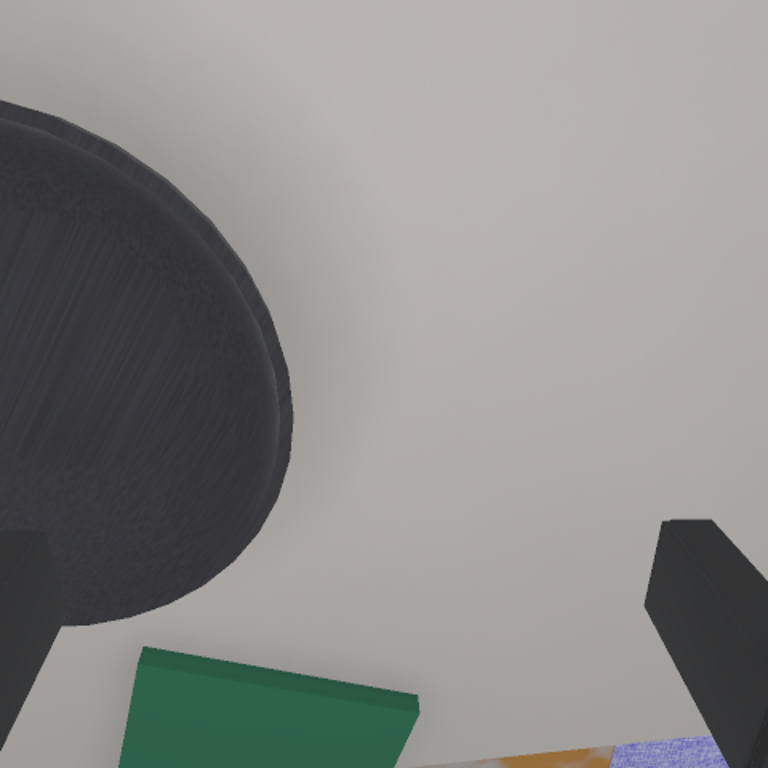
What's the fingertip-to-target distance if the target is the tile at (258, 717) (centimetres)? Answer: 14.5 cm.
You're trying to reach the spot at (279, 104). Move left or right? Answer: Left!
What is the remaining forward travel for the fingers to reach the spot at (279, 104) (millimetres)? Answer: Roughly 68 mm ahead of the tips.
